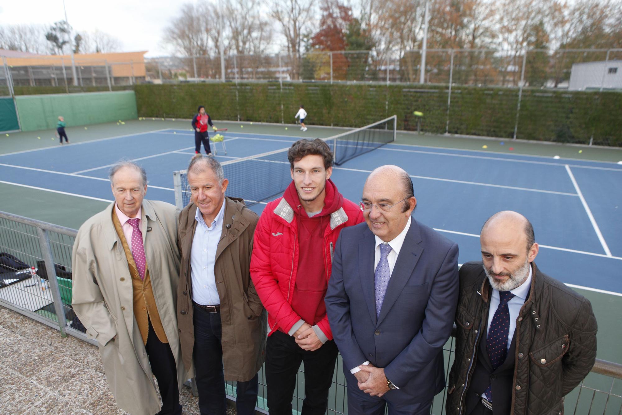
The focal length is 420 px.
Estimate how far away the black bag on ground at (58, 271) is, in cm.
443.8
